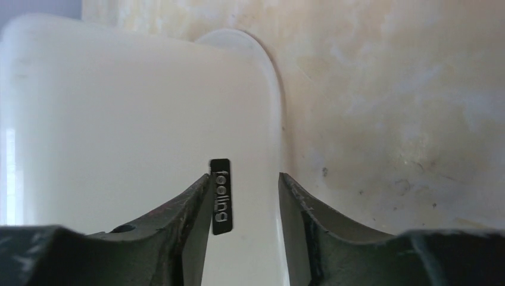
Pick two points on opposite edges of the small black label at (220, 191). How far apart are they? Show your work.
Physical size ≈ 4.5 cm
Endpoints: (220, 159), (222, 233)
Apparent size = √((222 − 220)² + (233 − 159)²) = 74 px
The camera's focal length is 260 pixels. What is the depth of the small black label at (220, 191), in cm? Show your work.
Depth = focal length × physical size ÷ apparent size = 260 × 4.5 ÷ 74 = 15.8 cm
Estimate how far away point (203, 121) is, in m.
0.153
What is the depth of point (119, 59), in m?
0.131
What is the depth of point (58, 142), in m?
0.109
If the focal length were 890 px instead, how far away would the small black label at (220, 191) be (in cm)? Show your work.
Depth = focal length × physical size ÷ apparent size = 890 × 4.5 ÷ 74 = 54.1 cm
